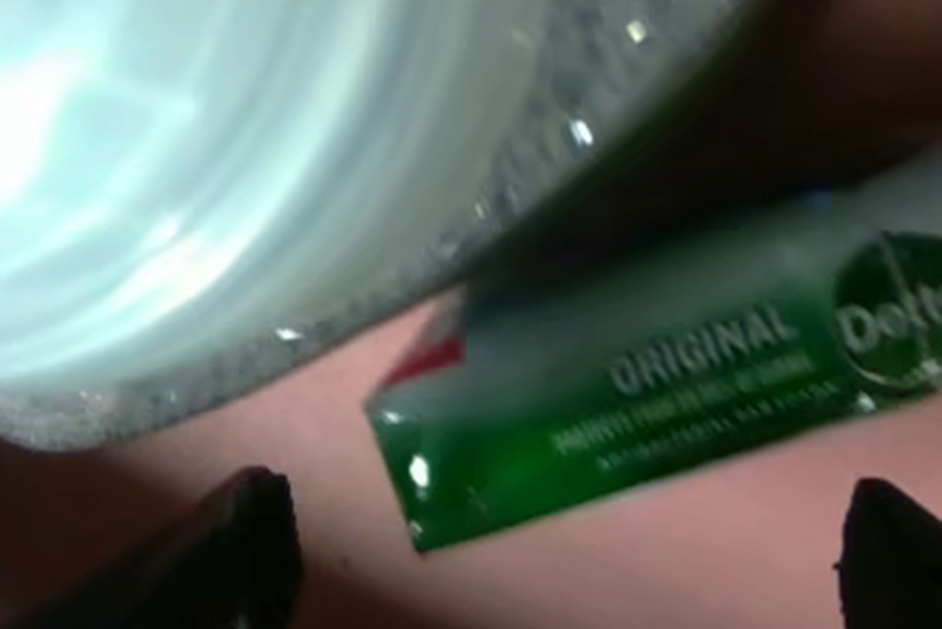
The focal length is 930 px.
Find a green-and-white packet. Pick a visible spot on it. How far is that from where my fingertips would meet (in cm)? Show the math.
Where the fingertips would meet: pixel (547, 531), depth ≈ 9.5 cm
Green-and-white packet: pixel (852, 300), depth ≈ 9.7 cm
Ahead = object depth − fingertip depth = 9.7 − 9.5 = 0.2 cm
Right of the fingertips ≈ 3.2 cm
Down from the fingertips ≈ -2.3 cm
Straight-line distance = √(ahead² + right² + down²) = √(0.2² + 3.2² + (-2.3)²) = 3.9 cm
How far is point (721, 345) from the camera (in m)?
0.098
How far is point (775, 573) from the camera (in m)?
0.161
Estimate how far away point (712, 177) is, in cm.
15.4
